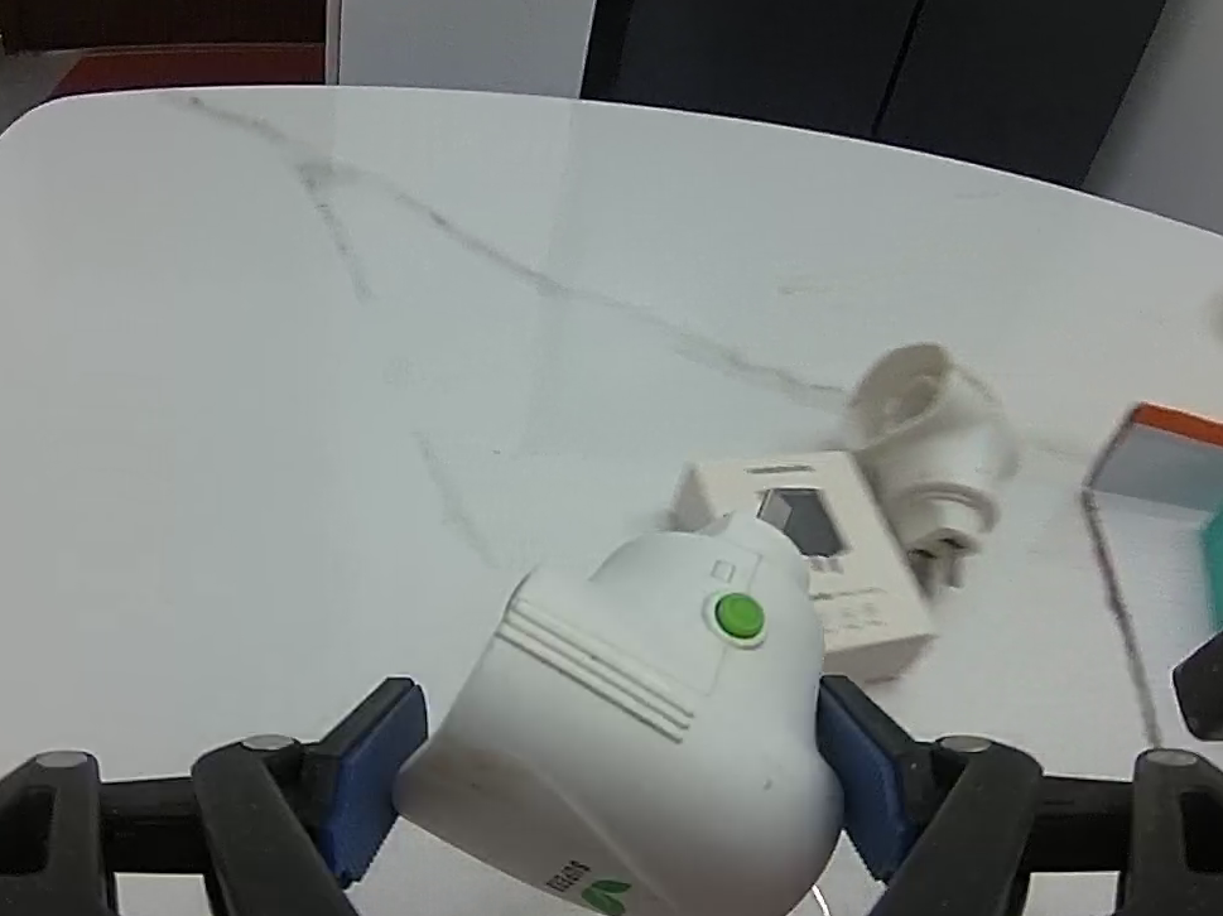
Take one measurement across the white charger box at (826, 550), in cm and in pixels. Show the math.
Actual size ≈ 8.6 cm
Endpoints: (731, 460), (926, 645)
Size in the image = √((926 - 731)² + (645 - 460)²) = 269 px
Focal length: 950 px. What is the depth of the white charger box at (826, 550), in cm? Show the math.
Depth = focal length · actual size / size in the image = 950 · 8.6 / 269 = 30.4 cm
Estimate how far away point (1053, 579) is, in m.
0.333
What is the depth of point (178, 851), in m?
0.091
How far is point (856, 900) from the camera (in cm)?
23.9
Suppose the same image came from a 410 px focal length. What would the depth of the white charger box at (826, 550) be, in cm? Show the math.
Depth = focal length · actual size / size in the image = 410 · 8.6 / 269 = 13.1 cm
